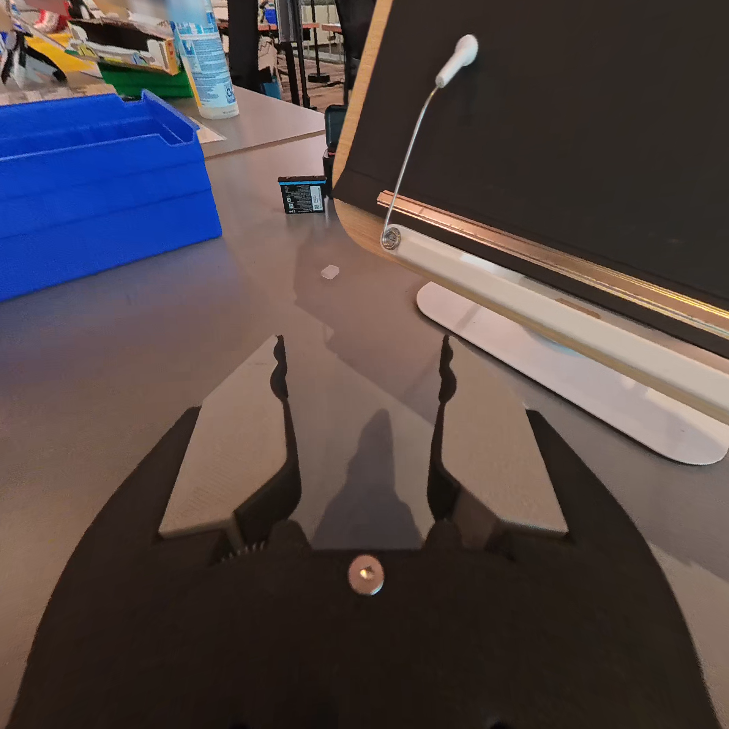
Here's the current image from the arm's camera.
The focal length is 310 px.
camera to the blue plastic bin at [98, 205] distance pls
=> 10.5 inches
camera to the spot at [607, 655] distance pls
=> 1.6 inches
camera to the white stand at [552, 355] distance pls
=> 9.1 inches
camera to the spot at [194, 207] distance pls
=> 12.3 inches
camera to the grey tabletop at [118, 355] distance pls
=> 9.3 inches
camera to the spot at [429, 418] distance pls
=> 7.9 inches
